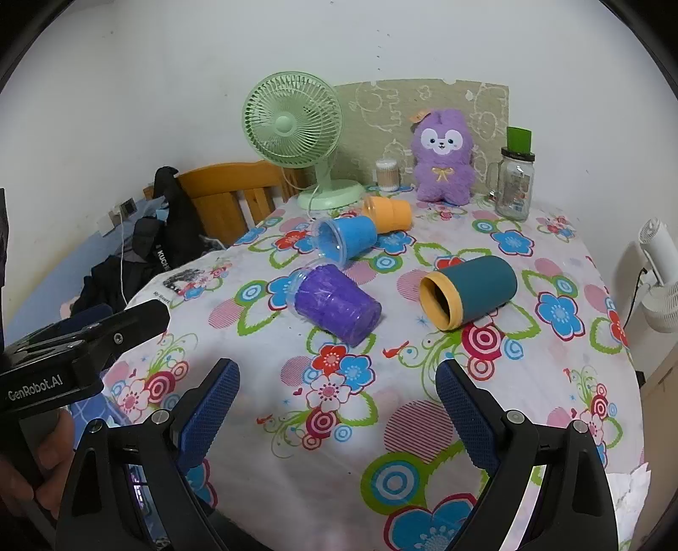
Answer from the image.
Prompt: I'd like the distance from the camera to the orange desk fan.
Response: I can't spot any orange desk fan.

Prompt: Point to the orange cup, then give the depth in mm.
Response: (388, 215), 405 millimetres

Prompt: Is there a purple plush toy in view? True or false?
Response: true

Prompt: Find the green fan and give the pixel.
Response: (293, 136)

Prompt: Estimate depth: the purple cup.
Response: I'd estimate 250 millimetres.

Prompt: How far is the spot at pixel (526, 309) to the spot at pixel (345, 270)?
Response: I'd say 259 millimetres.

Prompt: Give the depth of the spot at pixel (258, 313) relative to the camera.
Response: I'd estimate 340 millimetres.

